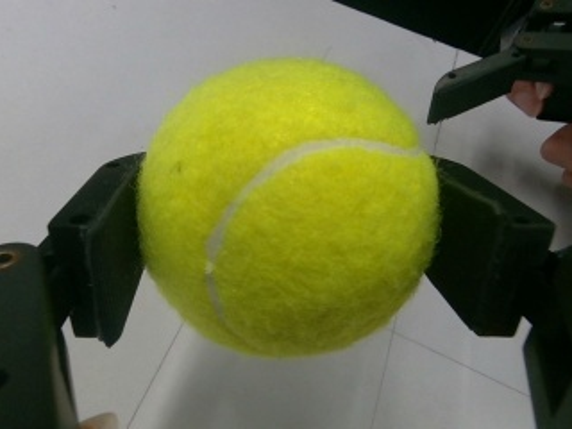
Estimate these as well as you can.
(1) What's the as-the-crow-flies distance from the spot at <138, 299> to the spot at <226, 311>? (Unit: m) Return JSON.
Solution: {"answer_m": 0.12}
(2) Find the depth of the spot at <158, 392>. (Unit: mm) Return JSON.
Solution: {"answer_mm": 154}
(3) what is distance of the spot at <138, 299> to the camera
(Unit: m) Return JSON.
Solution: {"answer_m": 0.17}
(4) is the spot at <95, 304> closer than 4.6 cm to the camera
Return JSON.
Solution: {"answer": false}
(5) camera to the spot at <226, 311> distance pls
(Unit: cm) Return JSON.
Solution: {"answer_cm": 6}
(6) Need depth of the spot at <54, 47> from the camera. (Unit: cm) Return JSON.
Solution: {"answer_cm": 23}
